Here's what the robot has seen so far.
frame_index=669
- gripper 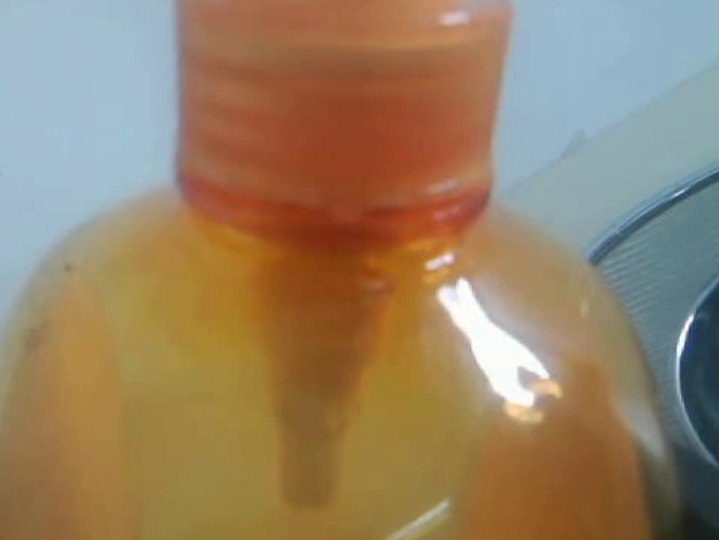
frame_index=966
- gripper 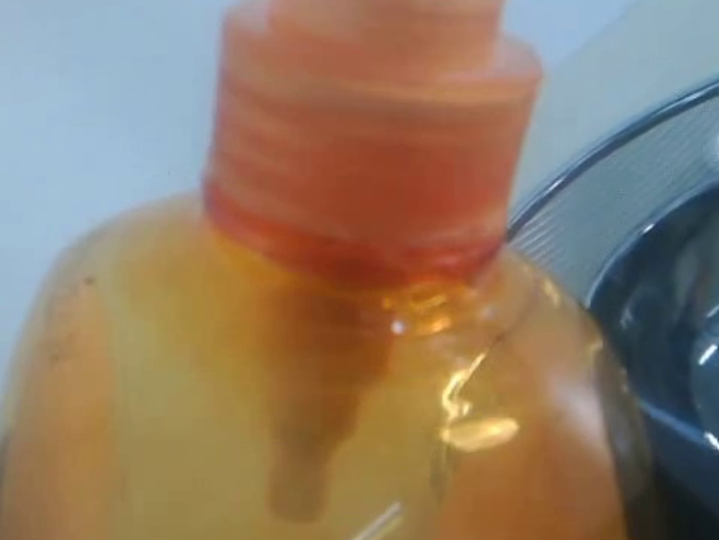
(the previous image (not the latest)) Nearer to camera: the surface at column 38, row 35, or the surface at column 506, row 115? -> the surface at column 38, row 35
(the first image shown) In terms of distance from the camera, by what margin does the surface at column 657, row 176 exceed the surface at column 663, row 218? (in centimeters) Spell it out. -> sixteen centimetres
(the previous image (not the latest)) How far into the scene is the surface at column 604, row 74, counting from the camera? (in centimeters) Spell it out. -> forty-eight centimetres
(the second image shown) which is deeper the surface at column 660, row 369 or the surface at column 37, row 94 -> the surface at column 37, row 94
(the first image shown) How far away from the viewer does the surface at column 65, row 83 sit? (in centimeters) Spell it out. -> thirty-seven centimetres
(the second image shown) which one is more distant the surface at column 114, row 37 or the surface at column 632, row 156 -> the surface at column 114, row 37
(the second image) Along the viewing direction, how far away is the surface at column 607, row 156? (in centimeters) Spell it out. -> twenty-seven centimetres
